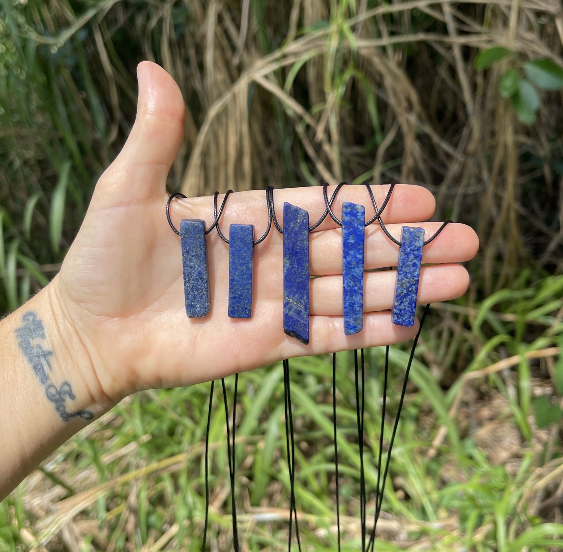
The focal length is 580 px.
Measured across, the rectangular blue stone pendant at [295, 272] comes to 1.1 cm.
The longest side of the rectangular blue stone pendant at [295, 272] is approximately 5.7 cm.
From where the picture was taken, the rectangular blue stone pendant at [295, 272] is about 25.0 cm away.
